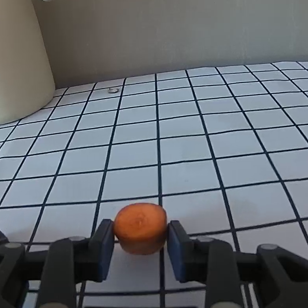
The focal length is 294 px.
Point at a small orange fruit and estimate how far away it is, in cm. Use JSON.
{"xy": [140, 233], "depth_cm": 13.0}
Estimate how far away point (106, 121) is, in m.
0.33
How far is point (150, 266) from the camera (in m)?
0.17
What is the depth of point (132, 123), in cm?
31.3
